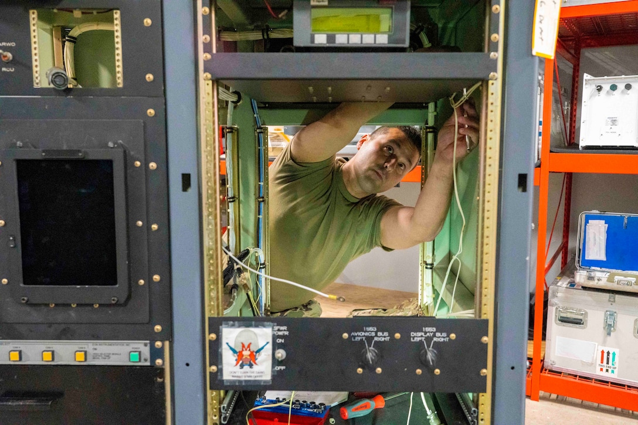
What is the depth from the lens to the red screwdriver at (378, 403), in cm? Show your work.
Opposite edges: (339, 412), (408, 392)
Real size across the view ≈ 18.3 cm
Apparent size = √((408 - 339)² + (412 - 392)²) = 72 px
Focal length ≈ 400 px
Distance = focal length · real size / apparent size = 400 · 18.3 / 72 = 101.7 cm
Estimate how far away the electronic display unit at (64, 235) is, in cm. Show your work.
Opposite edges: (64, 149), (64, 304)
Real size across the view ≈ 30.0 cm
Apparent size = 304 - 149 = 155 px
Distance = focal length · real size / apparent size = 400 · 30.0 / 155 = 77.4 cm
